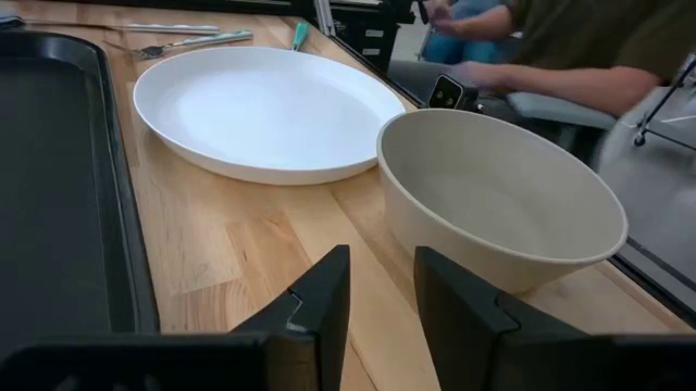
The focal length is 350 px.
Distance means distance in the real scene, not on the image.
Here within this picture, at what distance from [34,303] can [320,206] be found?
18.2cm

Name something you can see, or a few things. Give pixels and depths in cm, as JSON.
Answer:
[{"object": "beige bowl", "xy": [495, 206], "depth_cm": 30.9}]

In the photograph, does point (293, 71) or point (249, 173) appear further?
point (293, 71)

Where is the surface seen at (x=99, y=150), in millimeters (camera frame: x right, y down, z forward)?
(-204, -40, 282)

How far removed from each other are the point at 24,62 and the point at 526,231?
0.505 meters

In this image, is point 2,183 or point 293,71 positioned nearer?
point 2,183

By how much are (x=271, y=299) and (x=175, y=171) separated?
0.471 feet

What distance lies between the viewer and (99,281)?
0.205m

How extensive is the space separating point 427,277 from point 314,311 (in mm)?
37

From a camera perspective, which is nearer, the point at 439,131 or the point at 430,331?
the point at 430,331

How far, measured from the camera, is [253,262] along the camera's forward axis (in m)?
0.231

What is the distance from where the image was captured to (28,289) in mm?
193

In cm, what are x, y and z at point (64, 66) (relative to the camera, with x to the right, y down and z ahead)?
(-29.7, -13.7, 36.1)

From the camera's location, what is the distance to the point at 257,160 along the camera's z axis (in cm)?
31.3

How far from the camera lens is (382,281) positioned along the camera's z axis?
24.0 cm

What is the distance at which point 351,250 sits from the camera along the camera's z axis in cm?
25.5

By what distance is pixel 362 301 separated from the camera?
0.740 feet

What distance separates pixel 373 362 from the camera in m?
0.197
